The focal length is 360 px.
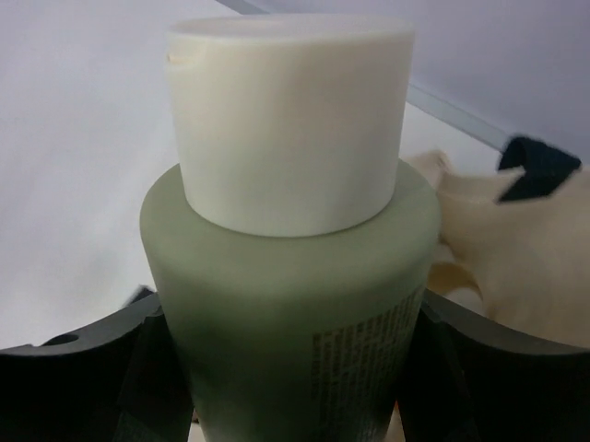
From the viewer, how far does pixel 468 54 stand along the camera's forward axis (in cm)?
35.8

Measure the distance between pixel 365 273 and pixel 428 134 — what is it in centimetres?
39.2

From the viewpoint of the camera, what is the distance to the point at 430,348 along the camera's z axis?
0.287ft

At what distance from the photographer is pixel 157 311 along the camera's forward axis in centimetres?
9.5

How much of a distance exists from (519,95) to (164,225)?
1.352 ft

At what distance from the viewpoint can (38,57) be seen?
46.6 cm

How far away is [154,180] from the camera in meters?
0.427

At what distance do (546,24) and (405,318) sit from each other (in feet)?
1.101

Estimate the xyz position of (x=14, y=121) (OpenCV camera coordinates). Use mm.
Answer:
(-361, -132, 453)

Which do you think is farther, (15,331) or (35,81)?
(35,81)

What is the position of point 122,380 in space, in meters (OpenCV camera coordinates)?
(-0.036, 0.032, 0.073)

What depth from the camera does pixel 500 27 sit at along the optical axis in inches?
12.39

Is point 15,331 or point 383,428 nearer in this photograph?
point 383,428

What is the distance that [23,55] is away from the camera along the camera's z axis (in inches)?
18.42

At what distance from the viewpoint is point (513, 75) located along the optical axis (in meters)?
0.353

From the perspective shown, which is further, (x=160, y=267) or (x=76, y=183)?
(x=76, y=183)

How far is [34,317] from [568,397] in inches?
19.82

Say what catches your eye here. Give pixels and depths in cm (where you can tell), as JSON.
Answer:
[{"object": "bag", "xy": [502, 253]}, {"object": "green bottle", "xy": [286, 305], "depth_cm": 6.2}]
